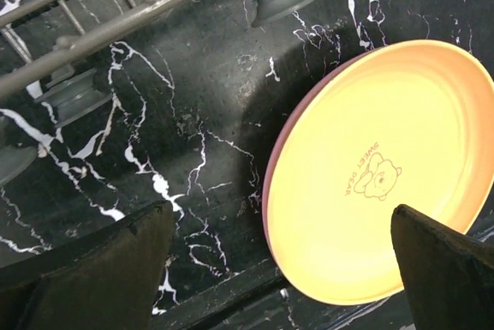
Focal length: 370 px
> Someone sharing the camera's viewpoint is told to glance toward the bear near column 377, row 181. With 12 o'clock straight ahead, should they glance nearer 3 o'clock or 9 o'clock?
3 o'clock
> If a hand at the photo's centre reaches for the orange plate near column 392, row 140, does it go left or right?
right
